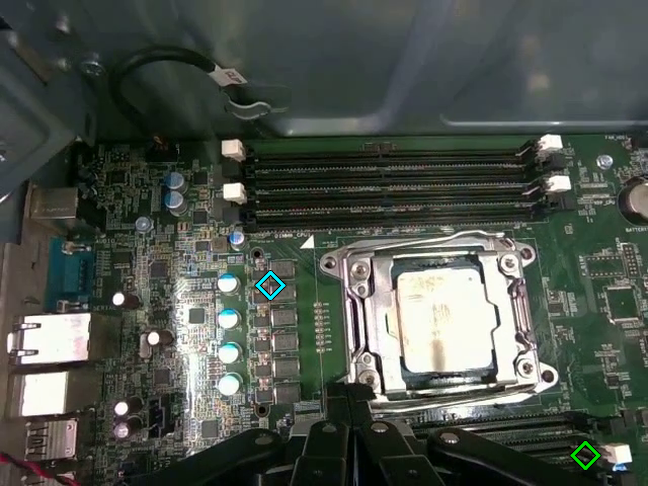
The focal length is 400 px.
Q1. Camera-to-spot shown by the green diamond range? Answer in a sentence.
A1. The distance from the camera to the spot shown by the green diamond comes out to 166 mm.

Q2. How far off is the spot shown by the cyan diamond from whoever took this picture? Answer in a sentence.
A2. The spot shown by the cyan diamond sits 175 mm from the camera.

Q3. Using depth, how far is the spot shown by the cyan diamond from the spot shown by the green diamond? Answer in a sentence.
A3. A straight line from the spot shown by the cyan diamond to the spot shown by the green diamond would be 150 mm long.

